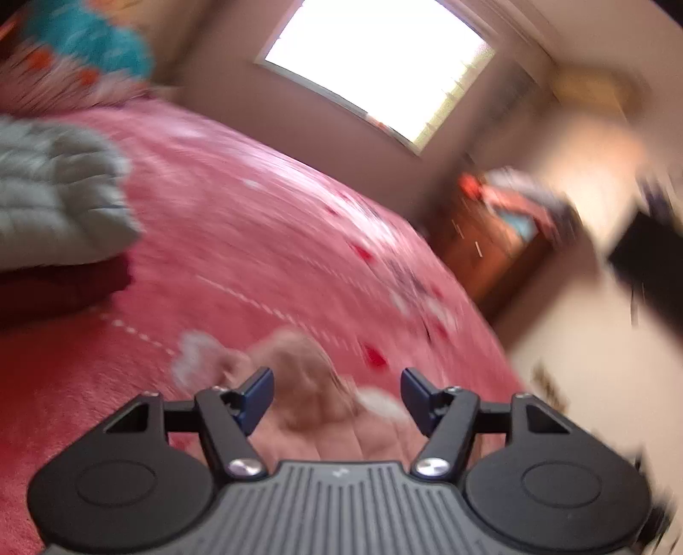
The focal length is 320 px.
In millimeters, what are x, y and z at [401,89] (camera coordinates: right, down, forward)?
(454, -1544, 1936)

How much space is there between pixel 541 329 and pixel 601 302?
389mm

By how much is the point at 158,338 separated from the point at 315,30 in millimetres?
2381

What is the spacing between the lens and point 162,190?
49.7 centimetres

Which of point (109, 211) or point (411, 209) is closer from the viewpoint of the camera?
point (109, 211)

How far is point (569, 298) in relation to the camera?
4.482ft

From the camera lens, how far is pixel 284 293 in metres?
0.472

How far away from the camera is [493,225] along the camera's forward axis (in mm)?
1712

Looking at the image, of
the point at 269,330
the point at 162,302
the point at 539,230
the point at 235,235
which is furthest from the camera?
the point at 539,230

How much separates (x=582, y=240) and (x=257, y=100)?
7.413 feet

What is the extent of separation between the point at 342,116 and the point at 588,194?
5.602ft

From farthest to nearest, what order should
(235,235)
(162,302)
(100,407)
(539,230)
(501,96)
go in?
(501,96) → (539,230) → (235,235) → (162,302) → (100,407)

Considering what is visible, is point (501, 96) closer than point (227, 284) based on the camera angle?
No

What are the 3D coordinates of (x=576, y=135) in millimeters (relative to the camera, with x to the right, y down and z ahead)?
(1624, -1129, 1508)

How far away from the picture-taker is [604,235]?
123.9cm

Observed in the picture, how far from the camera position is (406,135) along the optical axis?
2107 millimetres

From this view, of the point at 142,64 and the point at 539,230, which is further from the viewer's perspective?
the point at 539,230

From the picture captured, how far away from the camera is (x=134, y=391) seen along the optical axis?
9.20 inches

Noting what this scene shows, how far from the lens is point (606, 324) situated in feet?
3.665

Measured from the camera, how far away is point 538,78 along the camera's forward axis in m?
1.687

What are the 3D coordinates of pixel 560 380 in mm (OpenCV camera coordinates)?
(1093, 392, 1267)

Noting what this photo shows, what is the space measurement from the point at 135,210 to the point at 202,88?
203.8 centimetres

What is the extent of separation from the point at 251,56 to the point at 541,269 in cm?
234.5
